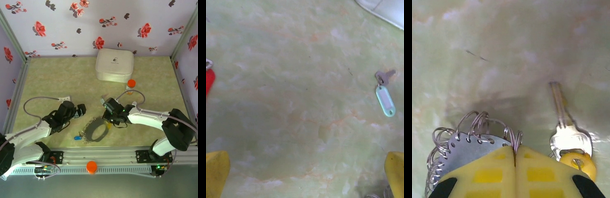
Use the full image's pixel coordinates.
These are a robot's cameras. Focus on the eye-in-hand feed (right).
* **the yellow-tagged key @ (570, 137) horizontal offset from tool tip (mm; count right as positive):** 35
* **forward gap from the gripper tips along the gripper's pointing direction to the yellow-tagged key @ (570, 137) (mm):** 22
